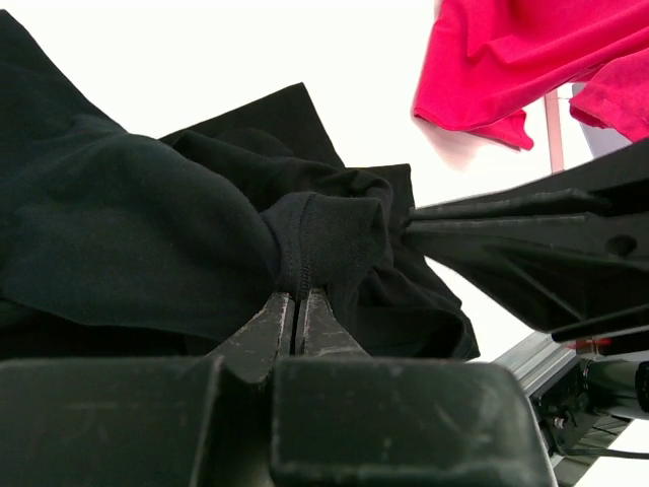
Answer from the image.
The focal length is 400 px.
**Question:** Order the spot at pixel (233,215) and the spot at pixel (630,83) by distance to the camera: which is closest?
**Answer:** the spot at pixel (233,215)

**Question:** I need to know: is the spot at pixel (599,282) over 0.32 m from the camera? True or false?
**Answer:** false

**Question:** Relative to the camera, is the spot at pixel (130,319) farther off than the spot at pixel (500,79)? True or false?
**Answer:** false

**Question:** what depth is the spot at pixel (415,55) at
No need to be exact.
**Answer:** around 0.45 m

